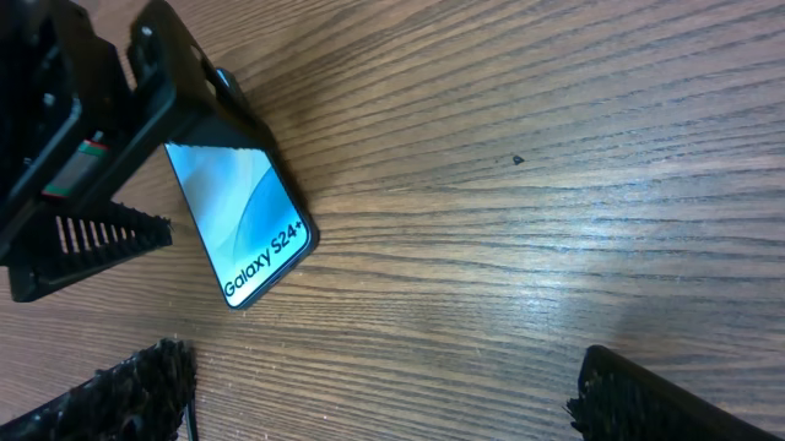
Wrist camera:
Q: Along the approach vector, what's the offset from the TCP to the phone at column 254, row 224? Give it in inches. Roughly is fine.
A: Roughly 6 in ahead of the tips.
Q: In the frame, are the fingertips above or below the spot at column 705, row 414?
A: In the frame, the fingertips are above the spot at column 705, row 414.
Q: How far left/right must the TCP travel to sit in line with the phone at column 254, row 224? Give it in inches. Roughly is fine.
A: 3 in to the left to line up with the phone at column 254, row 224.
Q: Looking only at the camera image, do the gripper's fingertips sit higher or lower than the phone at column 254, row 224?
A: In the camera image, the gripper's fingertips appear lower than the phone at column 254, row 224.
